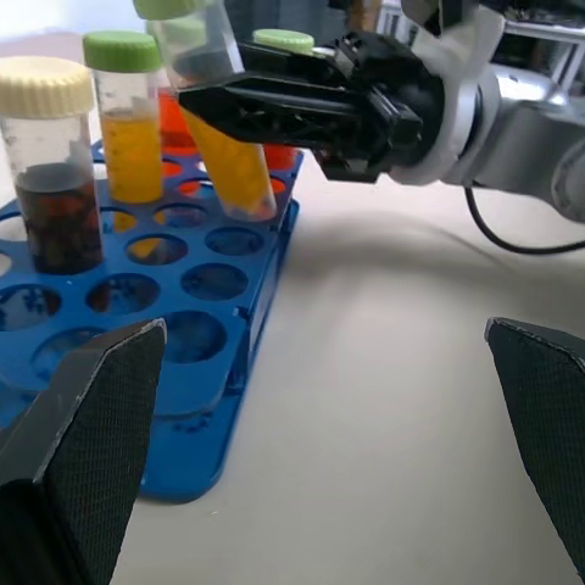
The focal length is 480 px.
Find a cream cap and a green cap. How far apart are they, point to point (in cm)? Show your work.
Cream cap: pixel (35, 88), depth ≈ 15.7 cm
Green cap: pixel (293, 42), depth ≈ 26.2 cm
Offset in the image plane ≈ 11.2 cm
Depth offset = 26.2 − 15.7 = 10.5 cm
Distance = √(offset in the image plane² + depth offset²) = √(11.2² + 10.5²) = 15.4 cm
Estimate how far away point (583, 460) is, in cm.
7.1
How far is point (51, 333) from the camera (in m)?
0.17
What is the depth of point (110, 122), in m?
0.23
